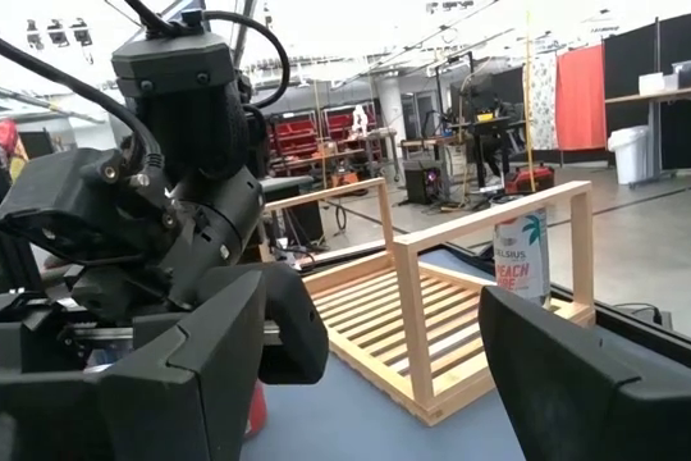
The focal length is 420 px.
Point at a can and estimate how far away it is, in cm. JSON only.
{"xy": [520, 234], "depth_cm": 43.3}
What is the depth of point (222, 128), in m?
0.224
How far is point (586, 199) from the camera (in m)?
0.434
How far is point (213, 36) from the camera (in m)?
0.216
